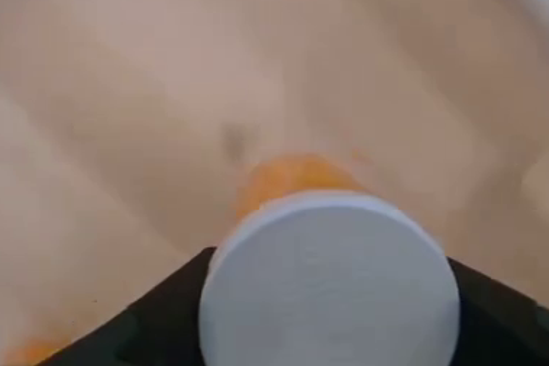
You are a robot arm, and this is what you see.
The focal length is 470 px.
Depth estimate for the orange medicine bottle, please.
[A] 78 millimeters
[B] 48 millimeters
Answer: A
